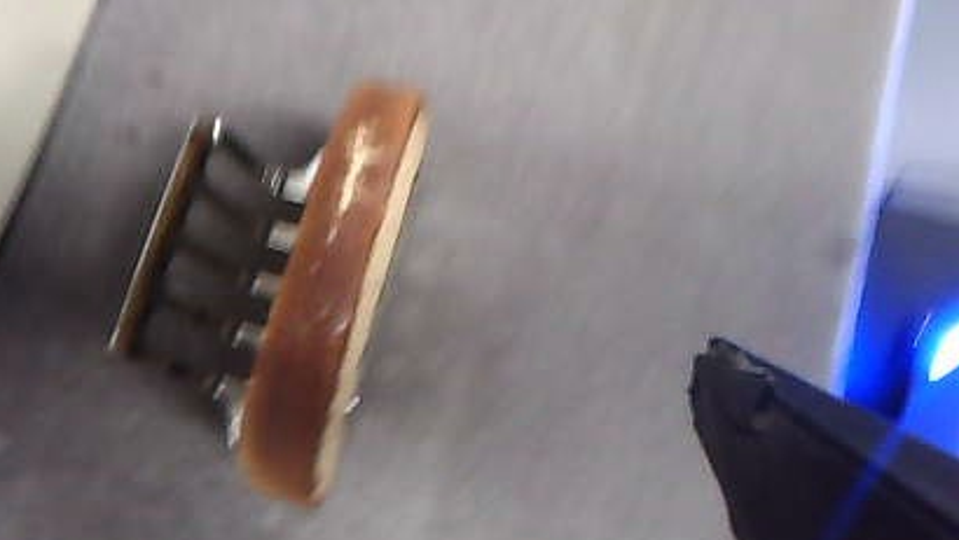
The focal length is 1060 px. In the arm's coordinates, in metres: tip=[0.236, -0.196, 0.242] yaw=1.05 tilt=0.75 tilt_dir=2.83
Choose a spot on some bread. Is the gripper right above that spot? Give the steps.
Bread: at (330, 286)
Going straight down, the gripper lands at: (486, 499)
Error right in the image ≈ -0.021 m
Error up in the image ≈ 0.037 m
Image right, in the arm's axes = (cos(yaw), sin(yaw)) = (cos(1.05), sin(1.05)) = (0.498, 0.867)
Image up, in the arm's axes = (-sin(yaw), cos(yaw)) = (-0.867, 0.498)
Move = error right × image right + error up × image up = -0.021 × (0.498, 0.867) + 0.037 × (-0.867, 0.498) = (-0.043, 0.000) m
New position = tip + move = (0.236, -0.196) + (-0.043, 0.000) = (0.193, -0.196) m
Length of the move = √((-0.043)² + 0.000²) = 0.043 m
Lined up (within 0.02 m)? 0.043 ≥ 0.02, so no
